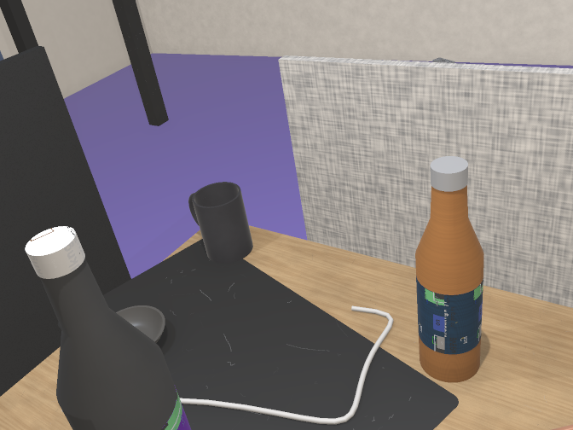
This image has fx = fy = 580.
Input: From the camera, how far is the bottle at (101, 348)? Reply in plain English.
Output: Its depth is about 36.4 cm.
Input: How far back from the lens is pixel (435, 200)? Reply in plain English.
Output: 49.4 cm.
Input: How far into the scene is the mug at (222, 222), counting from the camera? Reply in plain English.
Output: 76.9 cm.
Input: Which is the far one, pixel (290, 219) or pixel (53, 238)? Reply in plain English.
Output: The more distant is pixel (290, 219).
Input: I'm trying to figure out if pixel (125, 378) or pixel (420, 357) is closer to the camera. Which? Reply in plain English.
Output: Pixel (125, 378), I think.
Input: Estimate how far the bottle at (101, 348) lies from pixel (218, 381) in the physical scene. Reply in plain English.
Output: My estimate is 28.3 cm.
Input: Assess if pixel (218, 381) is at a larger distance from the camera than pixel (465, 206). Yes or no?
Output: yes
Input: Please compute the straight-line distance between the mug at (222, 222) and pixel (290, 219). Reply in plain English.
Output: My estimate is 171.9 cm.
